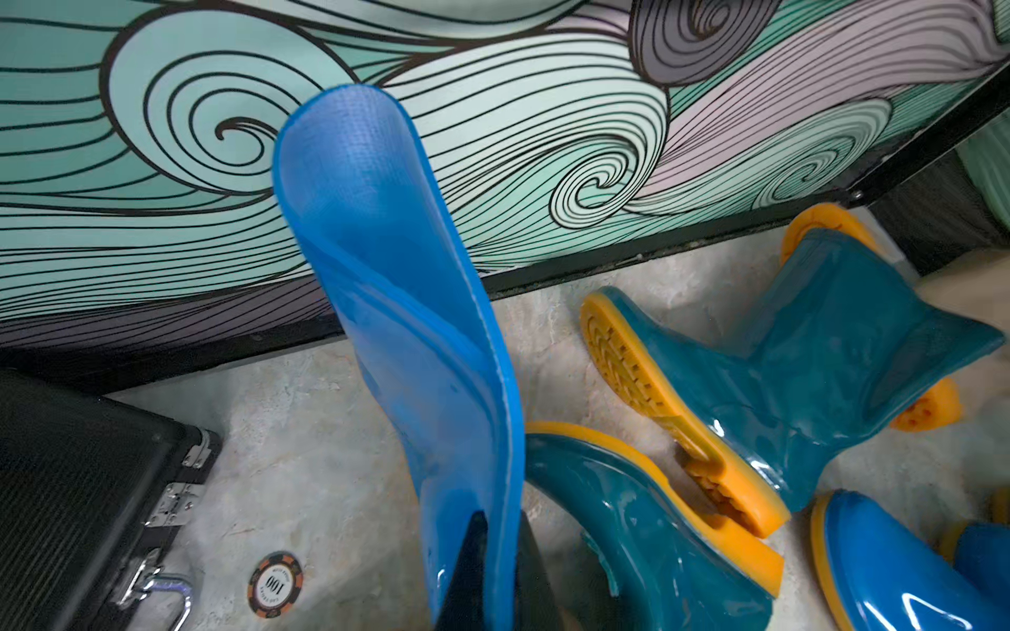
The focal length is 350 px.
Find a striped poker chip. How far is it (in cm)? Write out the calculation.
Location: (274, 584)
Edge pixels: (253, 570), (296, 599)
Span in the image = sqrt((296 - 253)^2 + (599 - 570)^2) = 52 px
True span: about 4.1 cm
Depth = focal length * true span / span in the image = 350 * 4.1 / 52 = 27.6 cm
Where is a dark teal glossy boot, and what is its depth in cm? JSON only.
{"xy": [808, 372], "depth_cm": 31.5}
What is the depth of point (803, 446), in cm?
29.9
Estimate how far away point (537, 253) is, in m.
0.428
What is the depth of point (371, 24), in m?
0.189
